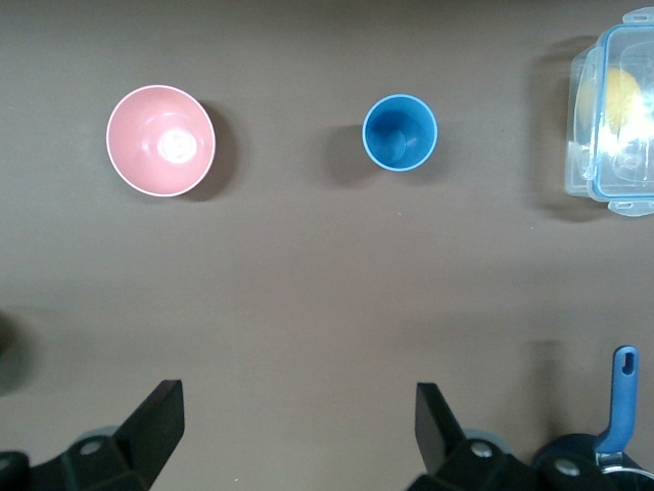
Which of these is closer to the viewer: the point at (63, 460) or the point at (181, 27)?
point at (63, 460)

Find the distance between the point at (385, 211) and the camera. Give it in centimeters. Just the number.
55.1

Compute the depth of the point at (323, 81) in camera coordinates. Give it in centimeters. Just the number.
52.8

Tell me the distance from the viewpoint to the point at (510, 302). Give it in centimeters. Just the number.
56.8

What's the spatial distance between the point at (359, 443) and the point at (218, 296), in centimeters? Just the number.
30.7

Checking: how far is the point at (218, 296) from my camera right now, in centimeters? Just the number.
56.6

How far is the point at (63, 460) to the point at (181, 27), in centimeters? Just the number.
55.8

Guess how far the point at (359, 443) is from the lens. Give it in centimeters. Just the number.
59.6

